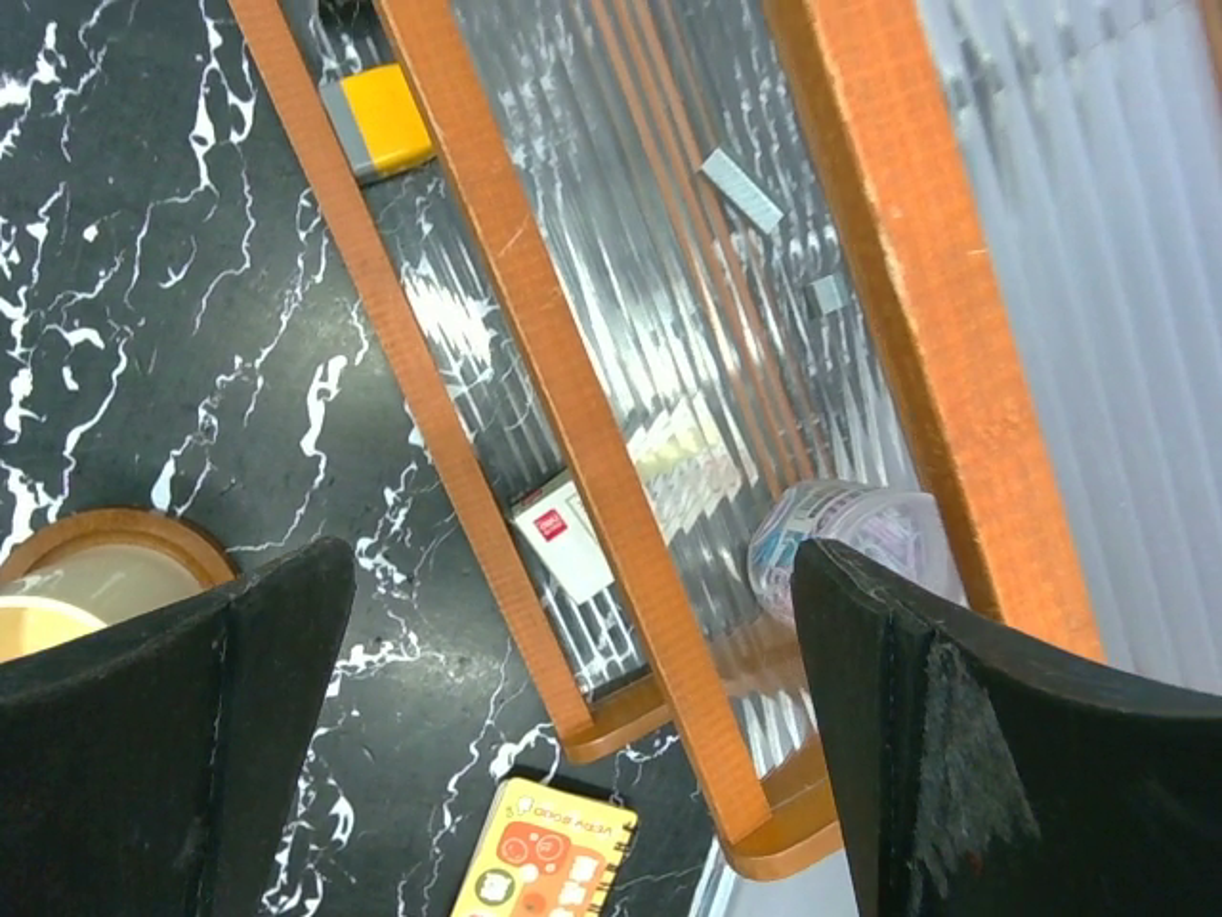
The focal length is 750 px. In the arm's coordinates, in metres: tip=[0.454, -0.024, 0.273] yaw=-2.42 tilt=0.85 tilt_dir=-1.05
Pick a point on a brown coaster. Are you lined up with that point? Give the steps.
Brown coaster: pixel (149, 530)
Going straight down, the gripper lands at: (480, 476)
Gap right in the picture ≈ -0.153 m
Gap up in the picture ≈ -0.024 m
Picture right, in the arm's axes = (cos(yaw), sin(yaw)) = (cos(-2.42), sin(-2.42)) = (-0.751, -0.661)
Picture up, in the arm's axes = (-sin(yaw), cos(yaw)) = (0.661, -0.751)
Move = gap right × picture right + gap up × picture up = -0.153 × (-0.751, -0.661) + (-0.024) × (0.661, -0.751) = (0.099, 0.119) m
Target = tip + move = (0.454, -0.024) + (0.099, 0.119) = (0.553, 0.095) m
Length of the move = √(0.099² + 0.119²) = 0.155 m
Lined up (within 0.02 m)? 0.155 ≥ 0.02, so no
